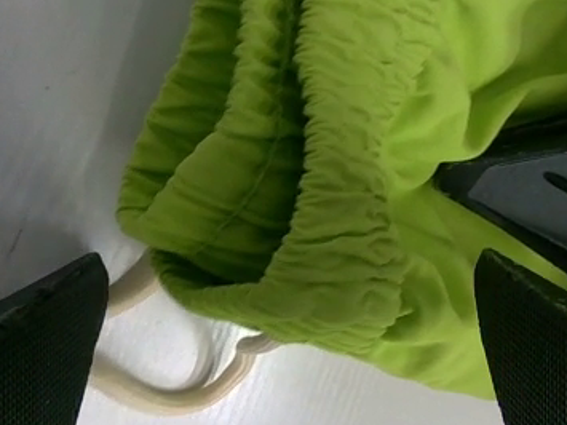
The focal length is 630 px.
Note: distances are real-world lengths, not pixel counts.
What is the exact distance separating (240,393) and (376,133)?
0.09m

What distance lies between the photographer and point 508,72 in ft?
0.67

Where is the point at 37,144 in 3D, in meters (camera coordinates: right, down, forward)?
(-0.053, -0.015, 0.135)

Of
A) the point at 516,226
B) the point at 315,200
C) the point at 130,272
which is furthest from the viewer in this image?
the point at 516,226

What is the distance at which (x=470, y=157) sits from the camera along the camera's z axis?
0.611 ft

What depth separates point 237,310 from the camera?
12.5 centimetres

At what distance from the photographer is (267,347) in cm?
18.7

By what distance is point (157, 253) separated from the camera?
138 mm

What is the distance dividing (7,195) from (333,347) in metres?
0.08

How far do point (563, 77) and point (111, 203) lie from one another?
6.19 inches

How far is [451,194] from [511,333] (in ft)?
0.27

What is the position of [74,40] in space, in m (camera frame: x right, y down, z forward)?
(-0.045, -0.037, 0.134)

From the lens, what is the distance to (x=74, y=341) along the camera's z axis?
13.4 cm

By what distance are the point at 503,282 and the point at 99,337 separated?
0.315 ft

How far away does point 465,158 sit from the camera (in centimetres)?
18.6

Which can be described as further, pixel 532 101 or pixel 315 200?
pixel 532 101

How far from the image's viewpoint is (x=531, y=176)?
195 millimetres

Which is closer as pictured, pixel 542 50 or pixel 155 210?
pixel 155 210

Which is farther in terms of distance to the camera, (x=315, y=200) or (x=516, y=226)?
(x=516, y=226)

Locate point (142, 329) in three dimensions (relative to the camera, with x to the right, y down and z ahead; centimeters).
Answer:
(-3.6, 3.0, 16.2)

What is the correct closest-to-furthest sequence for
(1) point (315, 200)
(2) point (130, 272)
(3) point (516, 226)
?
(1) point (315, 200)
(2) point (130, 272)
(3) point (516, 226)

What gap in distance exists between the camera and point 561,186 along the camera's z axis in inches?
7.71
